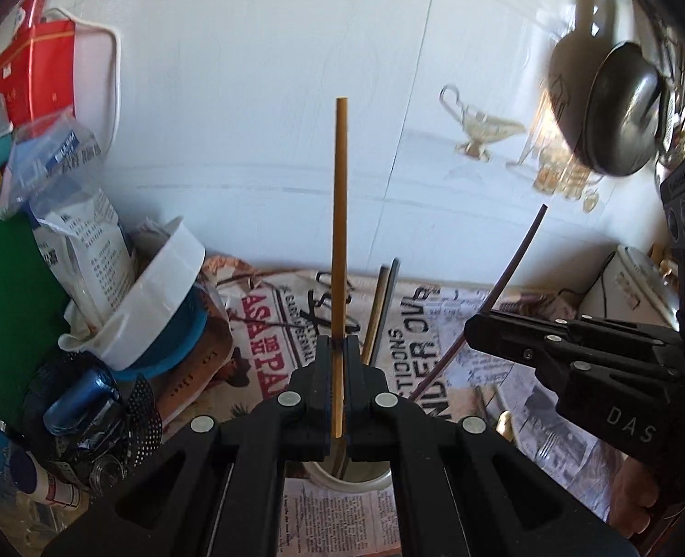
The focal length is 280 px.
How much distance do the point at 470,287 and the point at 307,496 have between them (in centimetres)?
37.9

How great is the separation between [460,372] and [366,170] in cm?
30.2

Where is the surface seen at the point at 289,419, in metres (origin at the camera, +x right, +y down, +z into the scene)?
(-0.015, 0.040, 0.072)

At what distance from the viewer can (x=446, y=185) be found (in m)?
0.324

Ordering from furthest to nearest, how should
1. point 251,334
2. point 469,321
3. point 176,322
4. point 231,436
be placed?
1. point 251,334
2. point 176,322
3. point 469,321
4. point 231,436

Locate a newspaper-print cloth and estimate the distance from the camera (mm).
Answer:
(430, 326), 421 mm

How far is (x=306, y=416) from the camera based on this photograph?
7.4cm

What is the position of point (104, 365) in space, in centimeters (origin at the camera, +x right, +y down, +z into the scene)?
(-24.0, 9.0, 19.8)

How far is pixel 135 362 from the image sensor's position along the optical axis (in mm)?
235

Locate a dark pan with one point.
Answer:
(622, 111)

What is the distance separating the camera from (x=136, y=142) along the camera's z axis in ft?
0.793

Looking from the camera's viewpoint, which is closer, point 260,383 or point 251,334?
point 260,383

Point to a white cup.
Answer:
(348, 475)

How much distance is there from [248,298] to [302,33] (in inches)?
13.63

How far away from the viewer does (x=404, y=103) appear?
0.252 m

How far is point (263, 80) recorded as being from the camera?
225 millimetres

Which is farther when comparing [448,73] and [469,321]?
[448,73]

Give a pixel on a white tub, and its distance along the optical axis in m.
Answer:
[169,308], 0.210 m

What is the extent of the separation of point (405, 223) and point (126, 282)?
338mm

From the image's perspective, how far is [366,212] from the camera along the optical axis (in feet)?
1.134

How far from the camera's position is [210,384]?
0.296m

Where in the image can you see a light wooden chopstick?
(339, 206)

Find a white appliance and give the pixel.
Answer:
(627,290)
